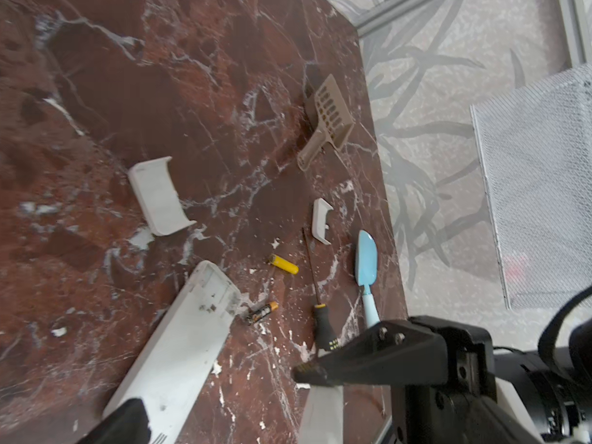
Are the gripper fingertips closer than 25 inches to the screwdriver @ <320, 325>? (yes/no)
Yes.
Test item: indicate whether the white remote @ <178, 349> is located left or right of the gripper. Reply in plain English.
My answer: left.
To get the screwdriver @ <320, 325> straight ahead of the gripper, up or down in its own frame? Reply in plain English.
The gripper should go down.
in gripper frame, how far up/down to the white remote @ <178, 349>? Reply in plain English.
Move 3.7 inches down.
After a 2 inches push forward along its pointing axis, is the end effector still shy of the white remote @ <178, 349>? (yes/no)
Yes.
